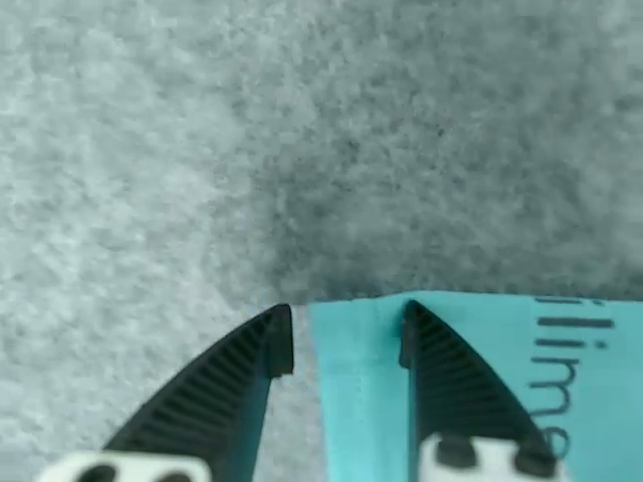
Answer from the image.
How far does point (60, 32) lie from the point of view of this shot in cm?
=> Roughly 11.9 cm.
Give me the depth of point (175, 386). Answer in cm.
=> Roughly 9.8 cm.
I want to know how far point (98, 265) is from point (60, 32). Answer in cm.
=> Roughly 6.6 cm.
